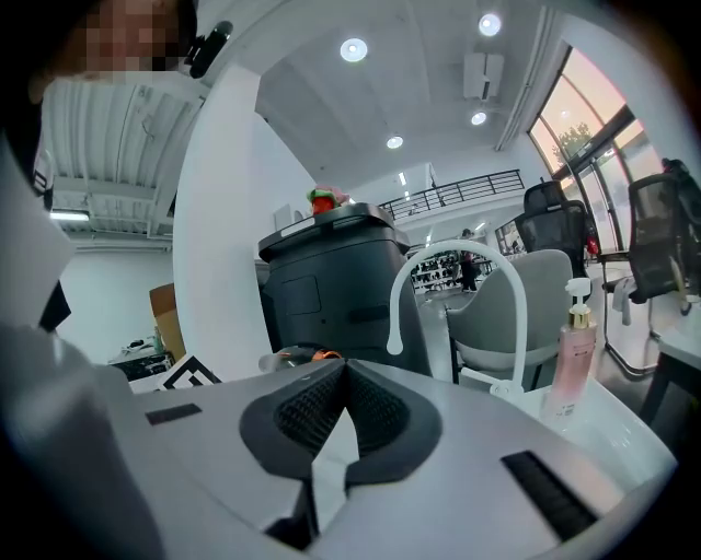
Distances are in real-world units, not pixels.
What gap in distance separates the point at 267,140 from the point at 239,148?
237.3 centimetres

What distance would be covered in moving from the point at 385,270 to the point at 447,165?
21.711 ft

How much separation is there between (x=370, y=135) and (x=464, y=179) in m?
3.510

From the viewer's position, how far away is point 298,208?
82.85 inches

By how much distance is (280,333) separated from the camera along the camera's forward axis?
1.980 feet

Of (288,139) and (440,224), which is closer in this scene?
(288,139)

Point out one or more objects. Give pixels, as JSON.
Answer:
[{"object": "pump bottle", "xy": [571, 350]}]

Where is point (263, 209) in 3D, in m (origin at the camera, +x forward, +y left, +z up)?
(1.867, 1.084, 0.852)

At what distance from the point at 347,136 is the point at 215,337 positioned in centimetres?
528.0

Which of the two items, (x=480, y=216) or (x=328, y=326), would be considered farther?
(x=480, y=216)

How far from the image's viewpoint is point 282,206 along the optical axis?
84.26 inches

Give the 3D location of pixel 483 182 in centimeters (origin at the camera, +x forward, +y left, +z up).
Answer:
(415.3, -444.9, 315.4)

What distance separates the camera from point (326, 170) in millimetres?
4873

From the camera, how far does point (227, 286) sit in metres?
0.469

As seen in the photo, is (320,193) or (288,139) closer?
(320,193)

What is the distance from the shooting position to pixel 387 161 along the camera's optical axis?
4876 mm

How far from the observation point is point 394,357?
1.533 feet

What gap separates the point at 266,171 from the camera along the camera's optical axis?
199.8 cm
